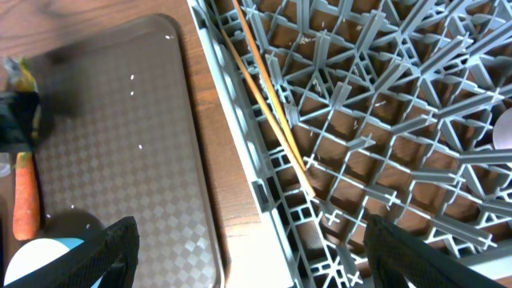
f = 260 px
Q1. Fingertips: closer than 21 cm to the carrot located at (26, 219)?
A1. No.

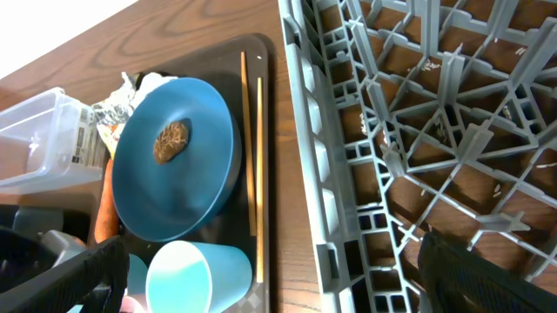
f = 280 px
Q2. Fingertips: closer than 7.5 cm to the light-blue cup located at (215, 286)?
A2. No.

